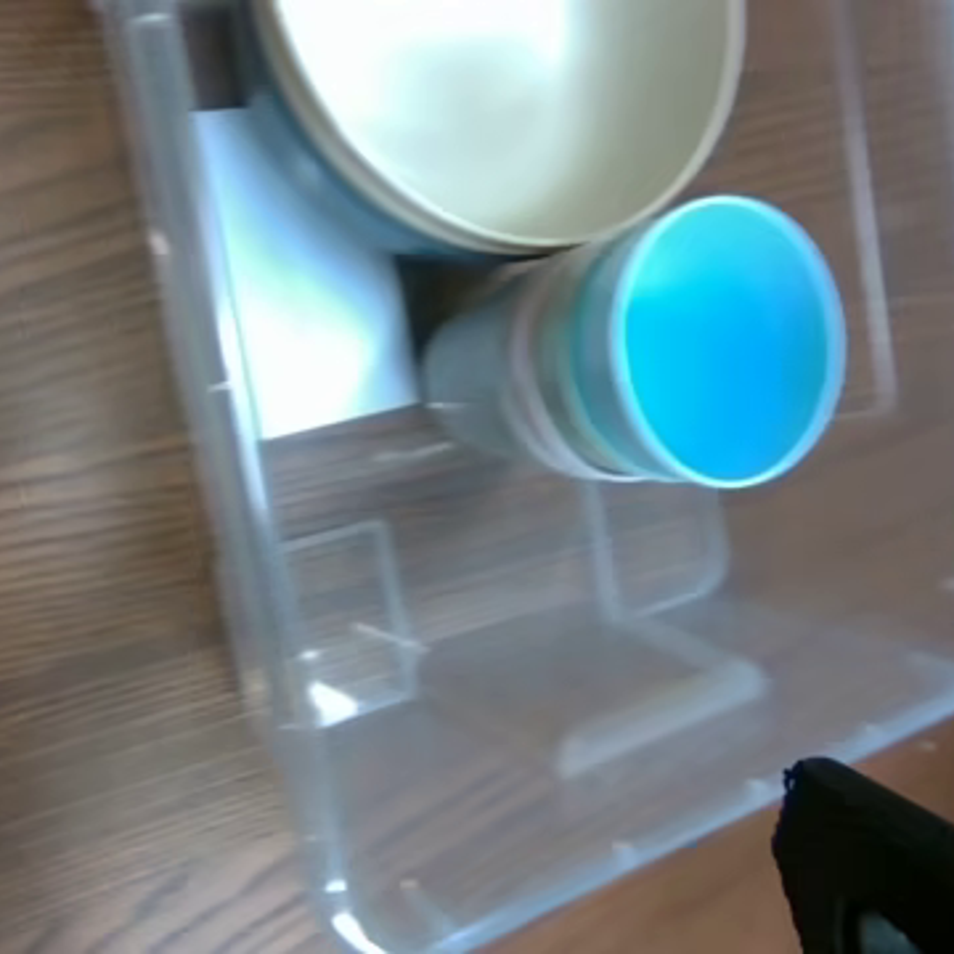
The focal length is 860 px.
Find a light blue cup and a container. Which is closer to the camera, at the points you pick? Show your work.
Light blue cup: pixel (708, 321), depth ~ 23.7 cm
Container: pixel (555, 653), depth ~ 38.7 cm
Compare the depths: 23.7 < 38.7
Answer: light blue cup
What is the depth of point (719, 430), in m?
0.232
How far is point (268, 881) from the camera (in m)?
0.342
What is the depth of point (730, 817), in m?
0.252
